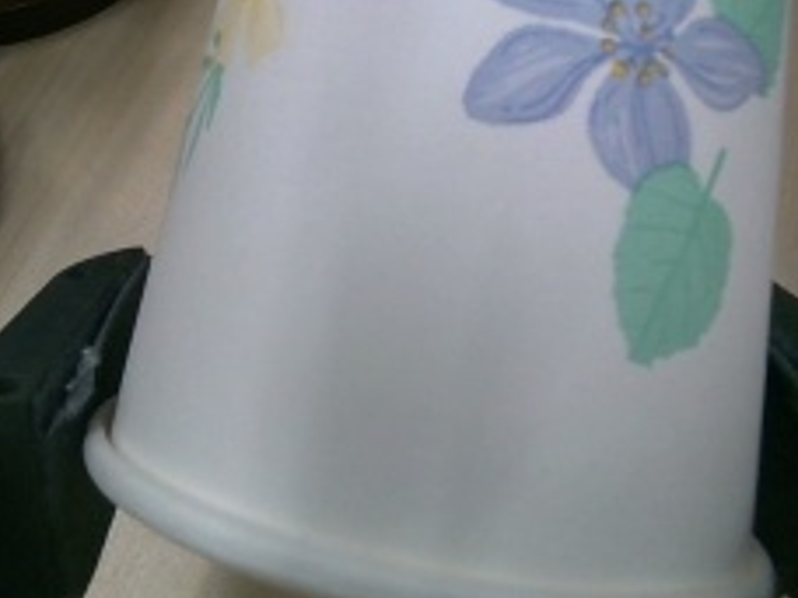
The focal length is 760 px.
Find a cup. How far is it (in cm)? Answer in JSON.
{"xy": [460, 180], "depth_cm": 4.8}
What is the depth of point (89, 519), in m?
0.069
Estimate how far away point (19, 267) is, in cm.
15.8
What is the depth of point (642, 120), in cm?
4.9
